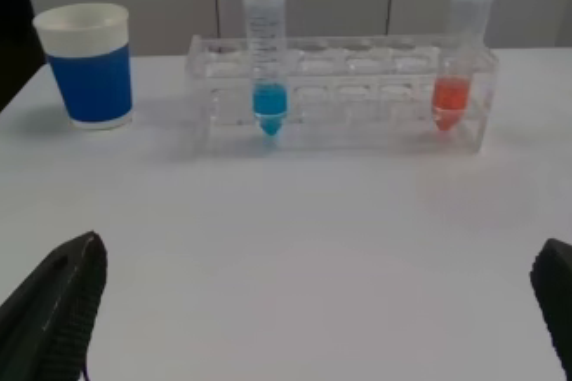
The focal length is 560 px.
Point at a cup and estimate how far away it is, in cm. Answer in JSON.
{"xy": [86, 73], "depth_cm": 47.0}
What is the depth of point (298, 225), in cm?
39.0
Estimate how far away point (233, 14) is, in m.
1.298
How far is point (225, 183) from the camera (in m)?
0.433
